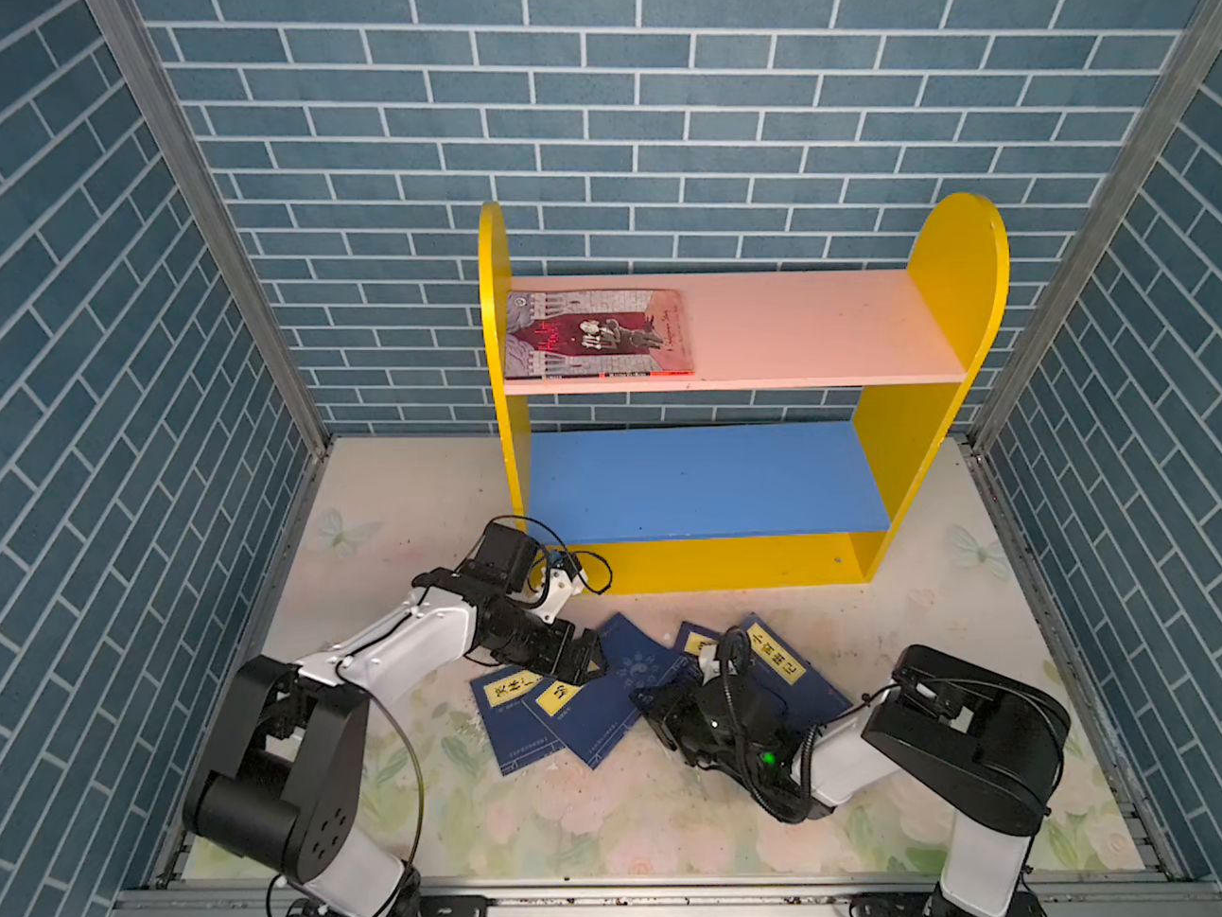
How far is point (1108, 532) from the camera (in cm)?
95.9
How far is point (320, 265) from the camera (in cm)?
103.1
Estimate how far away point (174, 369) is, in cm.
88.9
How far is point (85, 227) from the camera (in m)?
0.745
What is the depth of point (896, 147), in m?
0.898
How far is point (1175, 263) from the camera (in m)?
0.851
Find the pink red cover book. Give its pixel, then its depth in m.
(554, 332), 0.764 m
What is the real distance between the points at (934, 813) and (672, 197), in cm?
85.2
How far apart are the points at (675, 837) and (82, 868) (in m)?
0.631
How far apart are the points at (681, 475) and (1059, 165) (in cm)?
64.4
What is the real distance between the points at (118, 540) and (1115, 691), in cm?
126.7
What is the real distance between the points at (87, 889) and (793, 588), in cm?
92.3
